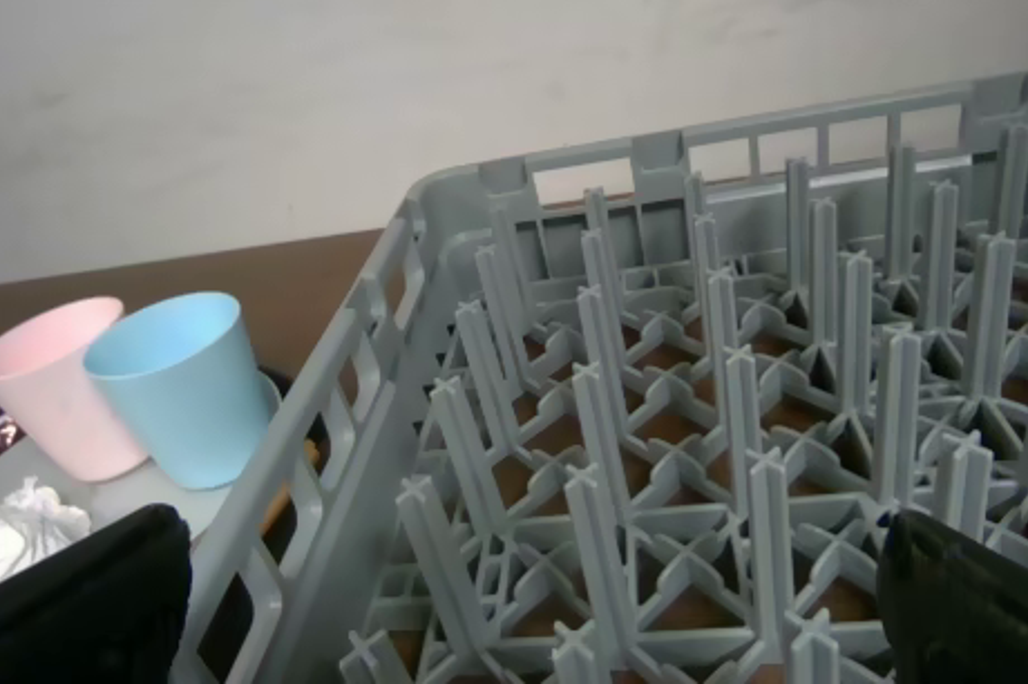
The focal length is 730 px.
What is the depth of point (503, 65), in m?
0.589
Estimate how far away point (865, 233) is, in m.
0.427
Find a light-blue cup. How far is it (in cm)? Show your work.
Position in the image: (170, 367)
Endpoints: (133, 432), (250, 346)
Apparent span = √((250 - 133)² + (432 - 346)²) = 145 px
Real span ≈ 6.8 cm
Distance from the camera = focal length · real span / apparent span = 730 · 6.8 / 145 = 34.2 cm
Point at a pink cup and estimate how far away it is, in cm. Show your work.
Position in the image: (92, 437)
Endpoints: (41, 313), (67, 472)
Apparent span = √((67 - 41)² + (472 - 313)²) = 161 px
Real span ≈ 9.1 cm
Distance from the camera = focal length · real span / apparent span = 730 · 9.1 / 161 = 41.3 cm
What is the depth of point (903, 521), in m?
0.090
